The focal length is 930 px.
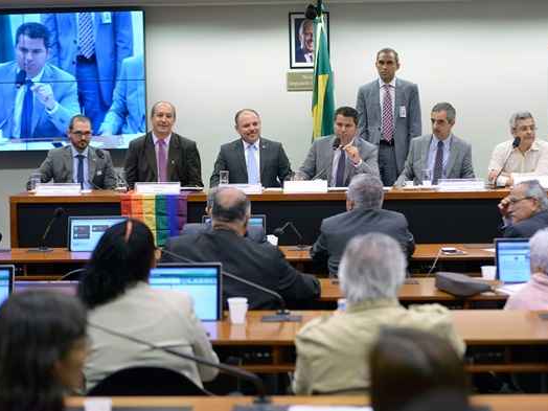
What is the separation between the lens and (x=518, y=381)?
407cm

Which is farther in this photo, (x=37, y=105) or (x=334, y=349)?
(x=37, y=105)

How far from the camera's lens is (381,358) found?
1.40 m

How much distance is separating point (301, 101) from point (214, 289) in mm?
5851

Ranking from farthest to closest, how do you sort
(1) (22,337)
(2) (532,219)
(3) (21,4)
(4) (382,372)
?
(3) (21,4) > (2) (532,219) > (1) (22,337) > (4) (382,372)

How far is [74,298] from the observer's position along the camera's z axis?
79.5 inches

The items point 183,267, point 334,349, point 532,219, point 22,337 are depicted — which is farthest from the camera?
point 532,219

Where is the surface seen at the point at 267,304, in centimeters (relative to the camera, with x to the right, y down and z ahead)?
(-3, 46, 429)

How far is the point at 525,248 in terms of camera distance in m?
4.92

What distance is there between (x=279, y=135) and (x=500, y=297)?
545 cm

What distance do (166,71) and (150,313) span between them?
6.82 metres

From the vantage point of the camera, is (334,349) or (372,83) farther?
(372,83)

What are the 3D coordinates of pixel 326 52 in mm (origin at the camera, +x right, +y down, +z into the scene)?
(509, -1472, 8986)

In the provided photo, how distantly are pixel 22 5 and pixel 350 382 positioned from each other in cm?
760

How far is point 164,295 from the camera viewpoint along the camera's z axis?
3.20m

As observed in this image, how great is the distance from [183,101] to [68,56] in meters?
1.25

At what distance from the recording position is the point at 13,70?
9.41 m

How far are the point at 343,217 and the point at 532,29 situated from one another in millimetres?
5194

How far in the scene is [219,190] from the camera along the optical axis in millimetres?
4621

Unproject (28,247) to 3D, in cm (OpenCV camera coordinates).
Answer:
(-190, 32, 718)

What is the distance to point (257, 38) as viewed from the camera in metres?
9.62

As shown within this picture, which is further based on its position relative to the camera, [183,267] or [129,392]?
[183,267]

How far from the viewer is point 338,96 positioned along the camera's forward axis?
9.68 metres
